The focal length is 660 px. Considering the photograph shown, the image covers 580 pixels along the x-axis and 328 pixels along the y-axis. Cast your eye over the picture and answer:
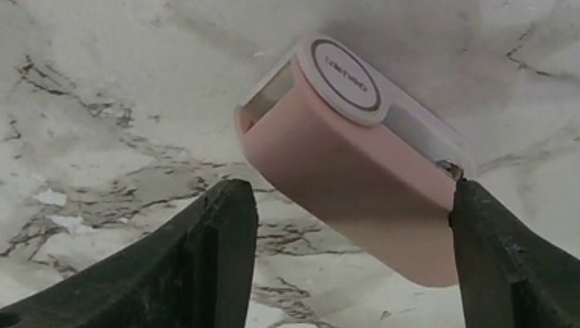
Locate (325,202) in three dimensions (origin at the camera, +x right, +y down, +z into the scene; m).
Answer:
(0.008, 0.008, 0.139)

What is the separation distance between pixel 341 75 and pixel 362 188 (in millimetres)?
25

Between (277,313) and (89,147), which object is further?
(277,313)

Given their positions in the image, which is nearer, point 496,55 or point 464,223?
point 464,223

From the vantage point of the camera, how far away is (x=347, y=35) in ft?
0.517

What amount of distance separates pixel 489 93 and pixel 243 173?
0.231ft

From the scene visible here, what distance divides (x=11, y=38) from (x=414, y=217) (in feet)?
0.343

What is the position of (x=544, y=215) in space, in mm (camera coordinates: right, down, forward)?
(76, 16, 191)

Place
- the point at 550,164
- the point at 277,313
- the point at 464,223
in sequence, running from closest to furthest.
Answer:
the point at 464,223
the point at 550,164
the point at 277,313

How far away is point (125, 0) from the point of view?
0.514ft

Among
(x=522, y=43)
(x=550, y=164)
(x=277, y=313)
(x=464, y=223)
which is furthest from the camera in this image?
(x=277, y=313)

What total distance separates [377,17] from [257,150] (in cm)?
4.6

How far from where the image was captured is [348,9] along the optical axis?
0.153 meters

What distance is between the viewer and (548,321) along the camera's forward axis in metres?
0.071

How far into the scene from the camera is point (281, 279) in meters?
0.215

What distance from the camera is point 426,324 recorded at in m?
0.226

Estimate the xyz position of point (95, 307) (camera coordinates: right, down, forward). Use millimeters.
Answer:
(-23, 17, 84)

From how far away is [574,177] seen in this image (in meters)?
0.180

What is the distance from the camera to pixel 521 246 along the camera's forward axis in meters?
0.100

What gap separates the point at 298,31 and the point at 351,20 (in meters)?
0.013

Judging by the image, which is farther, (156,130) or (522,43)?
(156,130)

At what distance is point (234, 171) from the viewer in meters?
0.188

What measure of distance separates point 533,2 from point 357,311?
0.120 m
